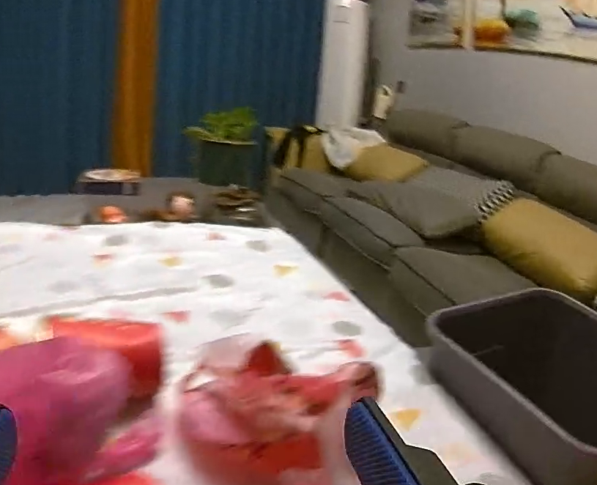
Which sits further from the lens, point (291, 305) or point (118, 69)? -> Point (118, 69)
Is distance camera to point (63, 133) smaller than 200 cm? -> Nope
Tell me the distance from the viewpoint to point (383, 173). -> Around 242 cm
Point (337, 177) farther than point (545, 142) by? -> Around 63 cm
